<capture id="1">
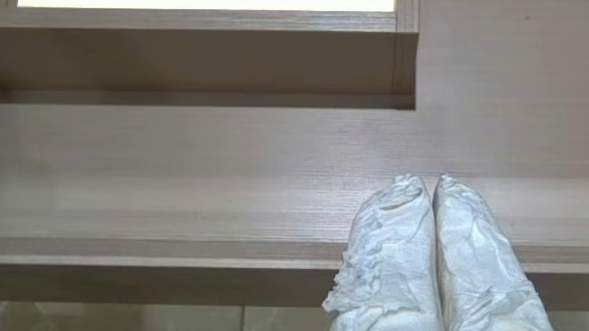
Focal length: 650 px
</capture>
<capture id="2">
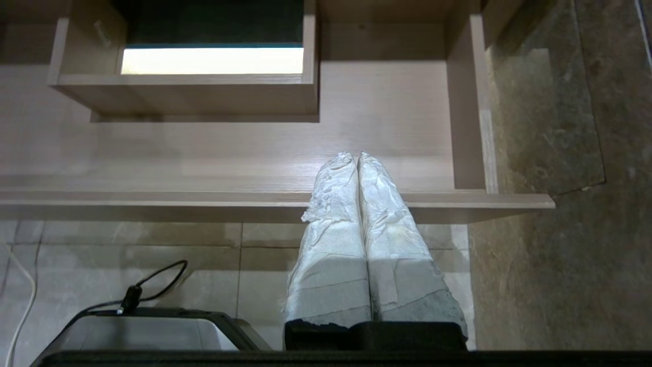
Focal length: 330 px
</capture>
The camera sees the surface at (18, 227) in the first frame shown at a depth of 644 millimeters.
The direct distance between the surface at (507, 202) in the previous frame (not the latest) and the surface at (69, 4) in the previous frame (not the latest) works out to 511 millimeters.
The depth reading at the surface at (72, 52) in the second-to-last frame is 601 millimeters.
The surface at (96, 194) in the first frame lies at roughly 645 millimeters from the camera.
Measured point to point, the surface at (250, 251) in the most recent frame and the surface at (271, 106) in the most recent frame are 408 millimeters apart.
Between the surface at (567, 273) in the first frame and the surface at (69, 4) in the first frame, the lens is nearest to the surface at (567, 273) in the first frame.
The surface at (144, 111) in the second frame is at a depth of 626 millimeters.
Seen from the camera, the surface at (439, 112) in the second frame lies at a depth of 626 millimeters.
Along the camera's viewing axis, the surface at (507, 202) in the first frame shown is 598 millimeters out.
